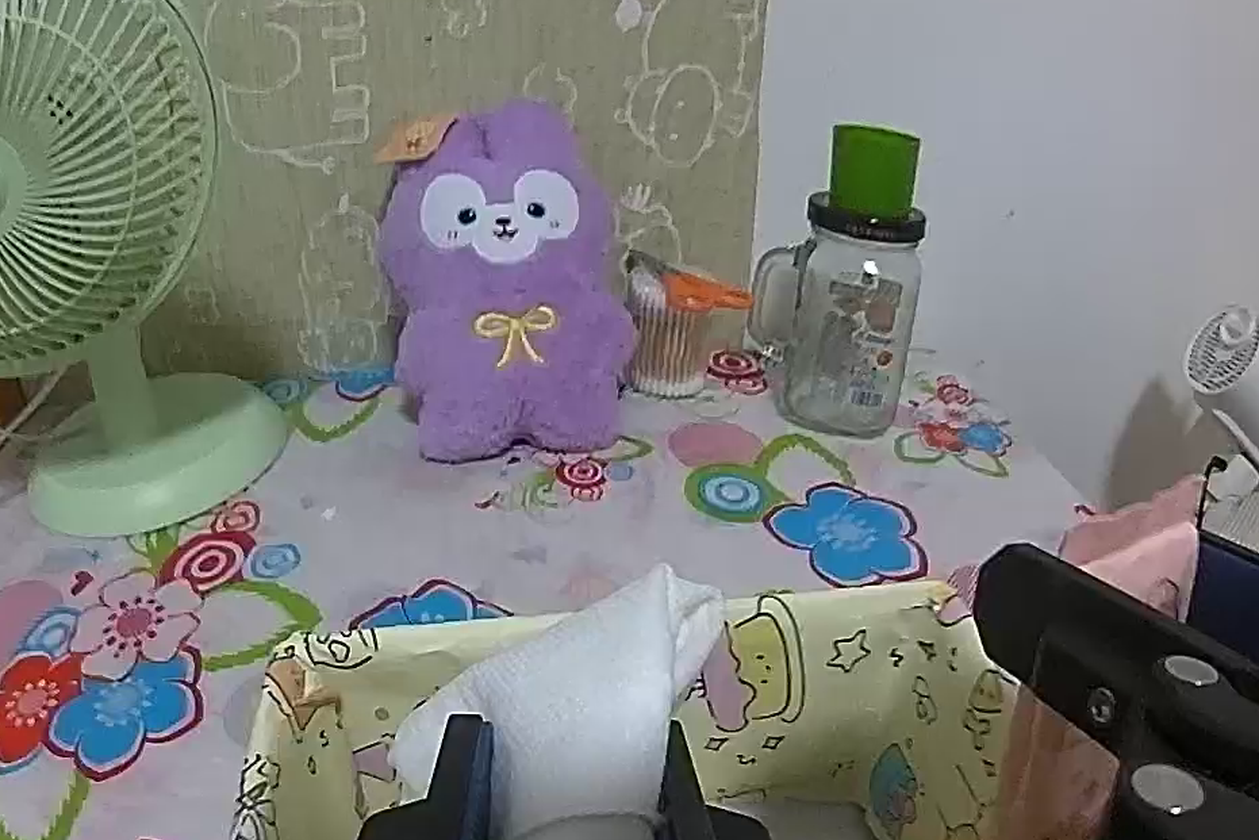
Moving a pointer leftward across the image, is the green desk fan reached after the purple plush toy? Return JSON.
Answer:
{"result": "yes"}
If you ran a tape measure from the lens to each object, which of the purple plush toy or the green desk fan would give the larger reading? Return JSON.
Answer:
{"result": "the purple plush toy"}
Would panning the wrist camera slightly right bring the yellow fabric basket near x=832, y=663 nearer the image centre? Return JSON.
Answer:
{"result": "yes"}
If the yellow fabric basket near x=832, y=663 swapped spots with whatever lies at the centre of the frame, would the yellow fabric basket near x=832, y=663 head right or left? Return JSON.
Answer:
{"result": "left"}
Which side of the green desk fan, left or right in the camera view, faces away from the cotton-swab cup? Return JSON.
Answer:
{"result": "left"}
